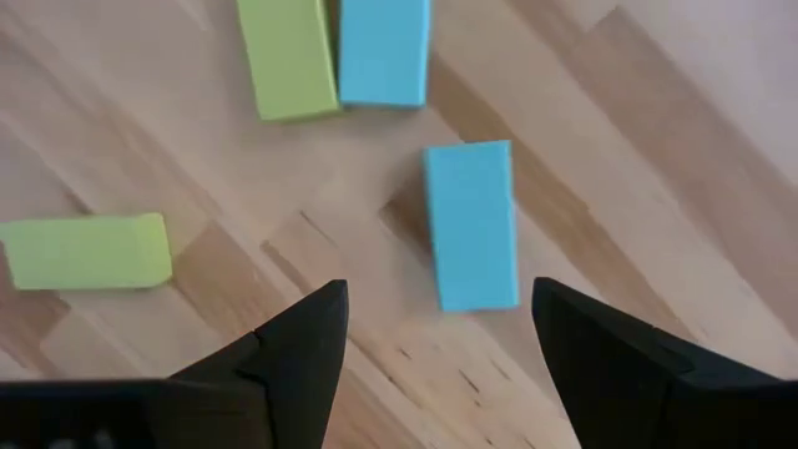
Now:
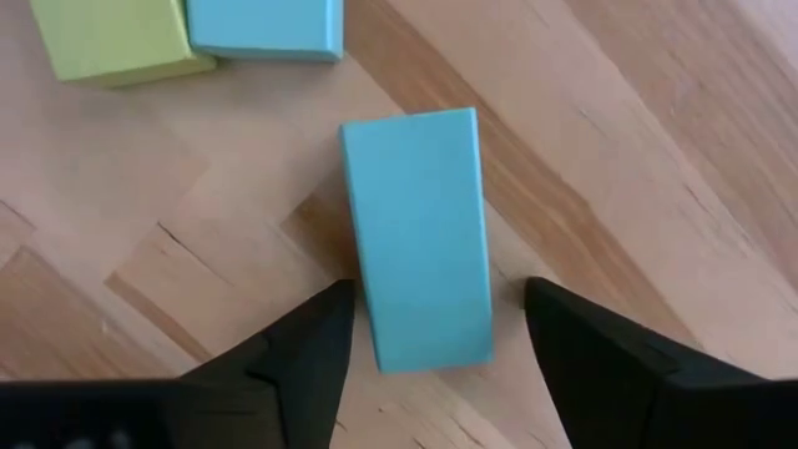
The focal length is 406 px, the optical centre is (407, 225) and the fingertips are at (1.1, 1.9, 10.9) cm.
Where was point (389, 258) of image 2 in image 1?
[451, 233]
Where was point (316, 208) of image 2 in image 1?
[401, 202]
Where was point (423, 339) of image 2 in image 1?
[469, 288]
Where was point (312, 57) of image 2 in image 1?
[406, 107]
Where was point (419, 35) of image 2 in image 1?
[473, 92]
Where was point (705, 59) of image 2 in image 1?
[662, 107]
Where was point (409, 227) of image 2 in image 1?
[464, 214]
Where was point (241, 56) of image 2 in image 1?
[363, 106]
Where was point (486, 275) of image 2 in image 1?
[513, 248]
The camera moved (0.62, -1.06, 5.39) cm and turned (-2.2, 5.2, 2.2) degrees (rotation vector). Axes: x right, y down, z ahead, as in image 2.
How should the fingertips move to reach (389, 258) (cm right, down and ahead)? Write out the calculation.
In image 1: (451, 233)
Lens distortion: small
With the camera's turn undone = (451, 233) rotated by (2.2, -5.2, -2.2) degrees = (414, 216)
Parallax in y = 216 − 258 = -42 px
Pixels from centre = 216 − 225 = -9 px
Depth = (focal length × move down − pixels from centre × move ahead) / parallax = (406 × (-1.06) − (-9) × 5.39) / (-42) = (-430.36 − (-48.51)) / (-42) = -381.85 / (-42) = 9.1 cm
Right of the camera = (x − centre x) × depth / focal length = (389 − 407) × 9.1 / 406 = -0.4 cm
Down from the camera = (y − centre y) × depth / focal length = (258 − 225) × 9.1 / 406 = 0.7 cm
From the fingertips = (right, down, depth) − fingertips = (-0.4, 0.7, 9.1) − (1.1, 1.9, 10.9) = (-1.5, -1.2, -1.8) cm
Between the fingers? maybe
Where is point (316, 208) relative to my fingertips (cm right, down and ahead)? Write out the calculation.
In image 1: (401, 202)
Lens distortion: small
With the camera's turn undone = (401, 202) rotated by (2.2, -5.2, -2.2) degrees = (363, 187)
Parallax in x = 363 − 316 = 47 px
Pixels from centre = 363 − 407 = -44 px
Depth = (focal length × move right − pixels from centre × move ahead) / parallax = (406 × 0.62 − (-44) × 5.39) / 47 = (251.72 − (-237.16)) / 47 = 488.88 / 47 = 10.4 cm
Right of the camera = (x − centre x) × depth / focal length = (316 − 407) × 10.4 / 406 = -2.3 cm
Down from the camera = (y − centre y) × depth / focal length = (208 − 225) × 10.4 / 406 = -0.4 cm
From the fingertips = (right, down, depth) − fingertips = (-2.3, -0.4, 10.4) − (1.1, 1.9, 10.9) = (-3.4, -2.3, -0.5) cm
Between the fingers? no
